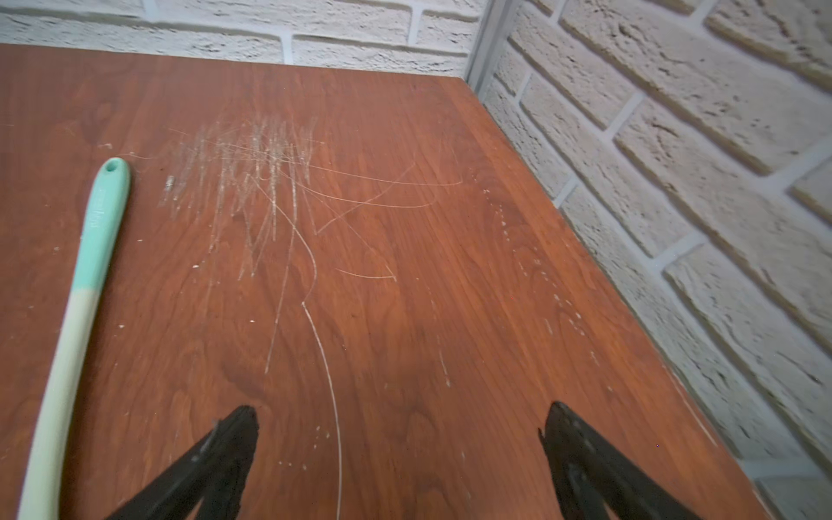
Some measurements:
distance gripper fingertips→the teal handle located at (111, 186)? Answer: 9 inches
